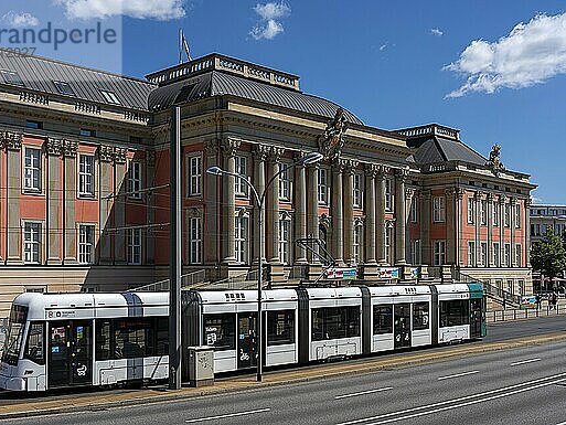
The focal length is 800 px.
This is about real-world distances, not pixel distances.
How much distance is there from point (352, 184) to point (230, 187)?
14230 millimetres

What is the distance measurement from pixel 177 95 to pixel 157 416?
41.9 m

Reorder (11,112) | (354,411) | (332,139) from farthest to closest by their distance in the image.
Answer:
(332,139) > (11,112) > (354,411)

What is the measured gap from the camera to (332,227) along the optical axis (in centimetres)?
6411

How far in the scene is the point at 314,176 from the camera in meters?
61.6

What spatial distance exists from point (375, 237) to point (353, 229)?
3101mm

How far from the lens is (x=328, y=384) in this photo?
28.9m

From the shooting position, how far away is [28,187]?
52738mm

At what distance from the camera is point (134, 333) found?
90.6ft

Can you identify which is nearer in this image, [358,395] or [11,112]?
[358,395]

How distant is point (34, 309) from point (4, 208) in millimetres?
27800

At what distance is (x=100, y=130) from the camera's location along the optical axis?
185 feet

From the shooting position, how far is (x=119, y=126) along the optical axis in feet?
188

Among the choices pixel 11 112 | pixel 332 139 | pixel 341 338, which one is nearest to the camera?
pixel 341 338

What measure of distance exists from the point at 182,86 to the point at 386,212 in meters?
21.7

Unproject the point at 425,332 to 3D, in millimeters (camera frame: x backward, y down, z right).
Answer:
(-40684, 6095, 7215)

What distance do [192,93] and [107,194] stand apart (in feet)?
32.0

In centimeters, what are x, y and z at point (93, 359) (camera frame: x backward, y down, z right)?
(-2626, 479, -620)

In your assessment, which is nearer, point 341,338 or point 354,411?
point 354,411

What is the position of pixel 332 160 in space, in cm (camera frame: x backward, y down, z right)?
(-6320, -408, 391)

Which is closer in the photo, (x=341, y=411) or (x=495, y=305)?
(x=341, y=411)

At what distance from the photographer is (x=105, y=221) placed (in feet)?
187

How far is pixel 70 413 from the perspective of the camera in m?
22.4
